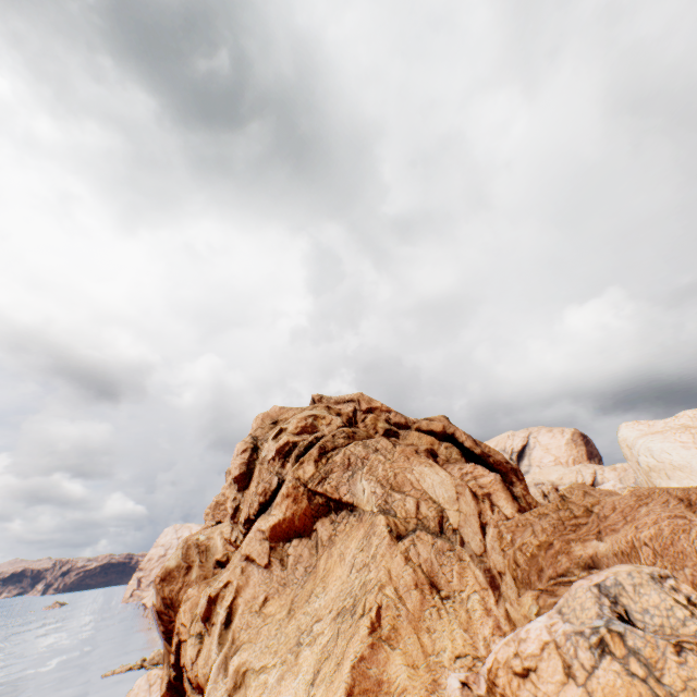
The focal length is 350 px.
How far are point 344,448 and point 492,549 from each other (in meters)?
12.6

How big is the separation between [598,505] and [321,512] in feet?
61.4

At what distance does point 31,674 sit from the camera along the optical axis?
7588 cm

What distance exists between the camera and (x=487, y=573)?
22.1 m

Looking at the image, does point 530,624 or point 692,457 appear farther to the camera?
point 692,457

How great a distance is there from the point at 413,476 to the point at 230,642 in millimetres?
15503

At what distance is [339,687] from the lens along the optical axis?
15836 mm

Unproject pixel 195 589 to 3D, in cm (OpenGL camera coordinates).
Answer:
(-1168, -1842, -2661)

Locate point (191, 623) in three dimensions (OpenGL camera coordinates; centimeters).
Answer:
(-1091, -1906, -2416)

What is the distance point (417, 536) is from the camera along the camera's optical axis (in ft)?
74.6

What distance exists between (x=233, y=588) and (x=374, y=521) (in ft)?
32.2

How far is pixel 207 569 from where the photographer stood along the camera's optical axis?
1362 inches

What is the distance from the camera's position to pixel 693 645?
13.1m

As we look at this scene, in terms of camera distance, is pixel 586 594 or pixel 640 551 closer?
pixel 586 594

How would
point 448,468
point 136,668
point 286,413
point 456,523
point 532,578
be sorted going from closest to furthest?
point 532,578 → point 456,523 → point 448,468 → point 286,413 → point 136,668

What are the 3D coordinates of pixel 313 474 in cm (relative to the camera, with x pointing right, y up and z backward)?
(-270, -958, -2655)

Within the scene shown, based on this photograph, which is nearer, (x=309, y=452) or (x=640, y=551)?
(x=640, y=551)

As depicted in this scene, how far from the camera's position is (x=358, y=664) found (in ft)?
54.6

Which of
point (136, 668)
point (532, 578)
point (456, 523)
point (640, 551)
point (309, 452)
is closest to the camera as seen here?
point (640, 551)

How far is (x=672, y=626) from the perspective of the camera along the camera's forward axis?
1397 cm

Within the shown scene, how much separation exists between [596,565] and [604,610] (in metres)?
4.75

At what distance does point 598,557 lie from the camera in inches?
746

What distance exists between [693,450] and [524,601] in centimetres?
1857
